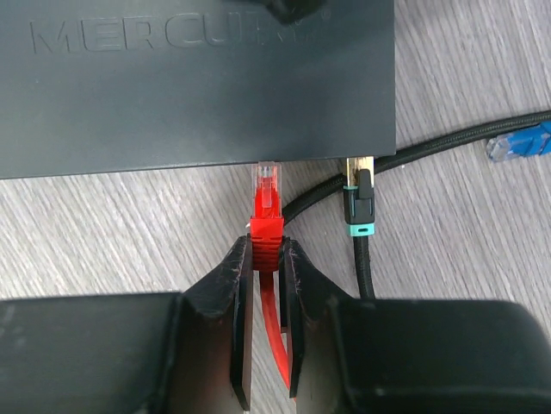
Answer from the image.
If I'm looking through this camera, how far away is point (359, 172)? 14.0 cm or so.
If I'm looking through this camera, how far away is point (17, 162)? 12.5 cm or so.
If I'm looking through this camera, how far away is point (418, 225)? 16.4 cm or so.
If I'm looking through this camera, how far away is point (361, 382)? 3.1 cm or so.
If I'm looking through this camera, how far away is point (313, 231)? 16.1 cm or so.
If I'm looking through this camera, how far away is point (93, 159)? 12.7 cm or so.
